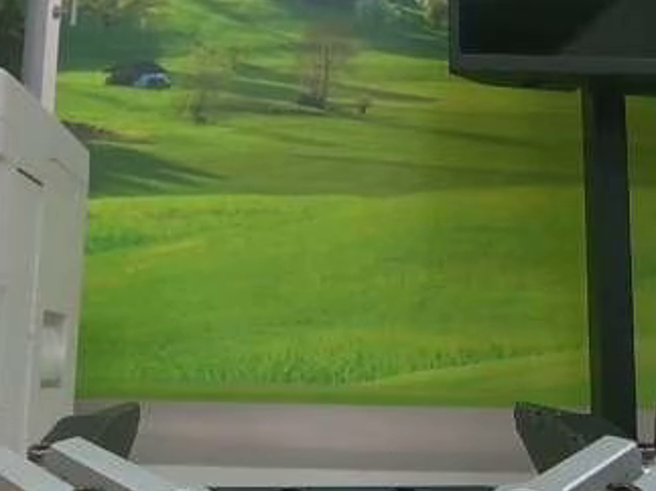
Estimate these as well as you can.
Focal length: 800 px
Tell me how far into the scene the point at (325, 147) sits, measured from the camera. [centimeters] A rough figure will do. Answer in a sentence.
I'd say 112 centimetres.
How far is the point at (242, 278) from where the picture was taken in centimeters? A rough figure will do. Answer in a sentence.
It's about 110 centimetres away.
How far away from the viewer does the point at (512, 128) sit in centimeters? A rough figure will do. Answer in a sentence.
It's about 113 centimetres away.
